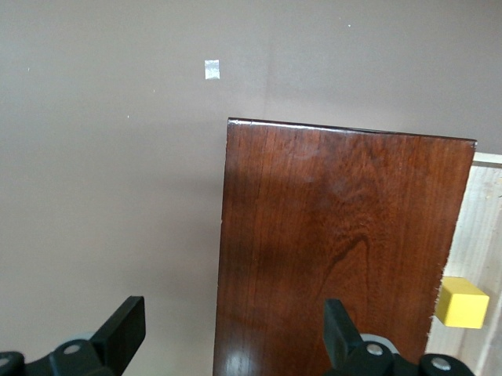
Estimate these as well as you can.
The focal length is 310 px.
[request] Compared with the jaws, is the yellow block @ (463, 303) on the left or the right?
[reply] Right
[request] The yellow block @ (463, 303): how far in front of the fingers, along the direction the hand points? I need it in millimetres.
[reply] 216 millimetres
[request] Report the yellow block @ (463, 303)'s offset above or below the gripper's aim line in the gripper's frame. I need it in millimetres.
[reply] Down by 102 millimetres
